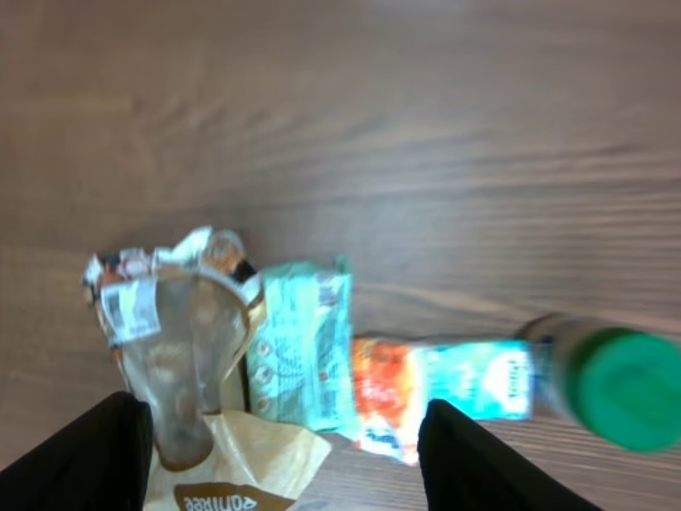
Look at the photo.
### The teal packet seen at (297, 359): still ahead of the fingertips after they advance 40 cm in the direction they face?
No

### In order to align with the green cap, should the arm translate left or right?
Right

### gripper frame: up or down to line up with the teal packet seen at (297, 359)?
Down

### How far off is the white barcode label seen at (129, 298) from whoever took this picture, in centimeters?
30.8 cm

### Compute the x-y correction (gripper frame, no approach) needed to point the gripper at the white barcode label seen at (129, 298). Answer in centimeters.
10.1 cm to the left and 8.9 cm down

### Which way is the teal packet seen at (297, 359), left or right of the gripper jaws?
Right

